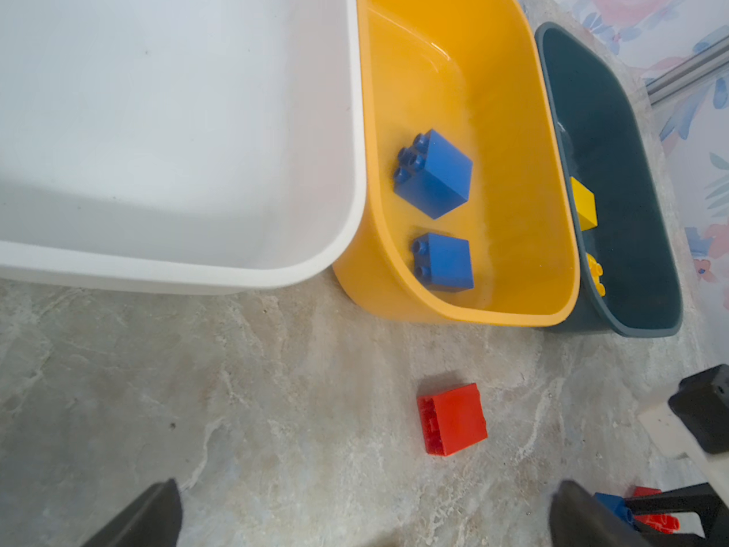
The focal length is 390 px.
Which of the blue lego at 433,174 or the square yellow lego at 586,195 would a ball rolled straight from the camera at constant speed take longer to hit, if aimed at each in turn?
The square yellow lego

If only the left half of the picture were kept, would the square yellow lego at 586,195 be cropped out?
Yes

Splitting the image down the middle and listing items per half, on which half's list, left or right, does the dark teal container at 601,150 not appear?
Left

Starting at the blue lego at 433,174 in the picture, which direction, right or left, leads horizontally to the square yellow lego at 586,195?
Right

